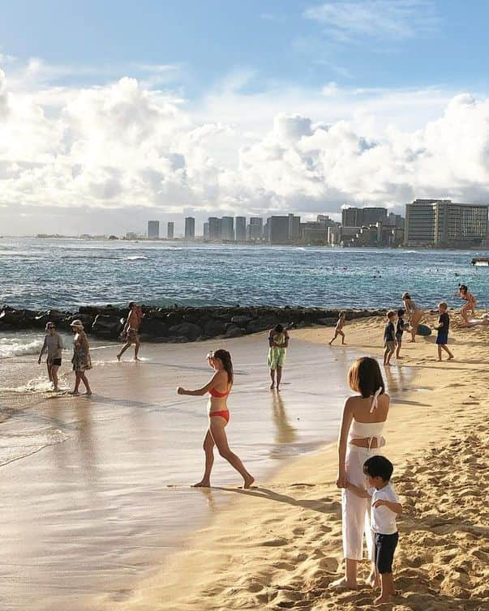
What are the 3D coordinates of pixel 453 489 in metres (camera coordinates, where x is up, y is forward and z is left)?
(-2.14, 8.02, -2.45)

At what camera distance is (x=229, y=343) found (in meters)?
29.0

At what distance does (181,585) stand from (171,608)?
477 millimetres

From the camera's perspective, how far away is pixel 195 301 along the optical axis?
49.1m

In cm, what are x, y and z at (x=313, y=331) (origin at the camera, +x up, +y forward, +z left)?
(-122, 3277, -329)

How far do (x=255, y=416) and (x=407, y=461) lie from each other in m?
4.83

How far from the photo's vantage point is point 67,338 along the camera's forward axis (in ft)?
103

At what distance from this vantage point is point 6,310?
119 ft

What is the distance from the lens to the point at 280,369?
16710 millimetres

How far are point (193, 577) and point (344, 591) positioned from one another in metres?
1.42

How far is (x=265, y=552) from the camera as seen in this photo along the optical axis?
6.64 meters

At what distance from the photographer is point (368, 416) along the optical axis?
17.3 feet

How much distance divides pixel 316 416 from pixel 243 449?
2.97m

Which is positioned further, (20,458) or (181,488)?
(20,458)

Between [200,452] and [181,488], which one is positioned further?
[200,452]

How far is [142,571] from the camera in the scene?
21.1 ft

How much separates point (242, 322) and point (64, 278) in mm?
46400

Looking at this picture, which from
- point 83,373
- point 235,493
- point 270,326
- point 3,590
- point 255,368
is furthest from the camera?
point 270,326

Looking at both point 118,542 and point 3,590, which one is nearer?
point 3,590

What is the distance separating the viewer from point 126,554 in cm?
682

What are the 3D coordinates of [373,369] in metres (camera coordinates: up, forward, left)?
(-0.49, 5.27, -0.99)

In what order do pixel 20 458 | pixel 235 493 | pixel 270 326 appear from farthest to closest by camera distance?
pixel 270 326 > pixel 20 458 > pixel 235 493

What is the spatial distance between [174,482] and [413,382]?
31.5 feet
